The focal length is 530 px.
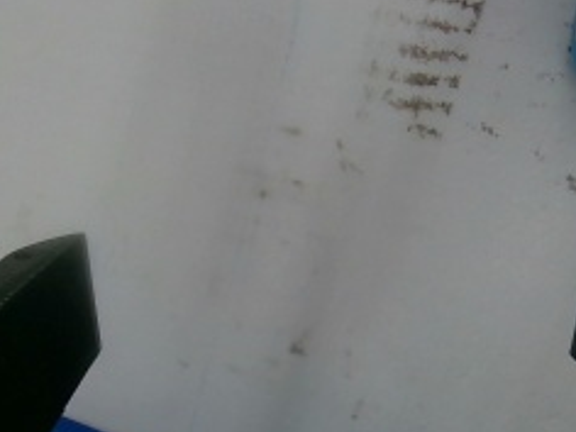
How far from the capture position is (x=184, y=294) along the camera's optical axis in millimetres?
259

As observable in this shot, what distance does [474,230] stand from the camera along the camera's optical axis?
0.236 metres

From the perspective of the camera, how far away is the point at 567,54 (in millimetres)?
226

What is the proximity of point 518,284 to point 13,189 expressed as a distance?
0.249 m

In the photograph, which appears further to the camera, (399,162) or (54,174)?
(54,174)

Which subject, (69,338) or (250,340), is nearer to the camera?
(69,338)

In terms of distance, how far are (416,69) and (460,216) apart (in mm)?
67

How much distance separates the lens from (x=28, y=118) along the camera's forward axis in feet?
0.869

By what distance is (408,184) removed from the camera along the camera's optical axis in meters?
0.239

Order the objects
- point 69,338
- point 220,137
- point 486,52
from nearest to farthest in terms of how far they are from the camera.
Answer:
1. point 69,338
2. point 486,52
3. point 220,137

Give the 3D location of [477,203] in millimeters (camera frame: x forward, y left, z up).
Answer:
(235, -83, 5)

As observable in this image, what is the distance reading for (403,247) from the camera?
0.791 feet

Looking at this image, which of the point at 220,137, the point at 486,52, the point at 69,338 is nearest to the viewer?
the point at 69,338

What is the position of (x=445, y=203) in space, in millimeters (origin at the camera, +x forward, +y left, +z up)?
(237, -70, 5)

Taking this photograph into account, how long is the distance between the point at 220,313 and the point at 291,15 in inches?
5.60

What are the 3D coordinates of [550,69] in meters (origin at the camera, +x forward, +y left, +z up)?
(0.227, -0.111, 0.062)

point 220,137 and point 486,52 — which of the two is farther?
point 220,137

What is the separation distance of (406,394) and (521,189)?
106 millimetres

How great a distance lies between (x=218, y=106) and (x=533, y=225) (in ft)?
0.496

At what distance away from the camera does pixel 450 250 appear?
238 mm

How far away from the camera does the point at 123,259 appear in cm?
26.2

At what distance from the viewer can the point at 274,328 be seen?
253 mm

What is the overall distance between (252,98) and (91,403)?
17.6cm
